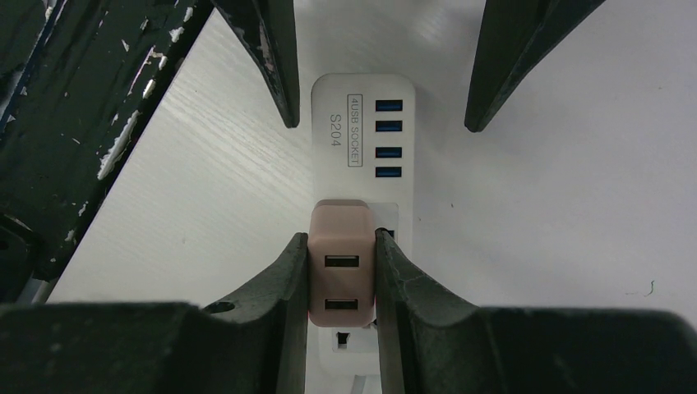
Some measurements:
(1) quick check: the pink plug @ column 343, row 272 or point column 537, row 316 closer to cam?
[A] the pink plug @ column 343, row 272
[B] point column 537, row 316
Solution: [B] point column 537, row 316
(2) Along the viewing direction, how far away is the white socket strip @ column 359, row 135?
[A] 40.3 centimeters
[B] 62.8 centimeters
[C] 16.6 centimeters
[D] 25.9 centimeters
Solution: [C] 16.6 centimeters
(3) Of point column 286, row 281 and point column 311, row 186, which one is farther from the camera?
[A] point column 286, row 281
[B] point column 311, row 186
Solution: [B] point column 311, row 186
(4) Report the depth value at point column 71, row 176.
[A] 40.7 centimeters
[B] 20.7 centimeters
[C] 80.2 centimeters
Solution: [B] 20.7 centimeters
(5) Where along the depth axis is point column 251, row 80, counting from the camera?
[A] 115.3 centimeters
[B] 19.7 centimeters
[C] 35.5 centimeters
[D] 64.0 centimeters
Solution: [B] 19.7 centimeters
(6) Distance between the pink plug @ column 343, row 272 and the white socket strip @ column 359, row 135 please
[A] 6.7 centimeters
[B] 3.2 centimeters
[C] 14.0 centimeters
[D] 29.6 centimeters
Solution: [A] 6.7 centimeters
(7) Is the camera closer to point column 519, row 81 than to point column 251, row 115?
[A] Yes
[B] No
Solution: [A] Yes
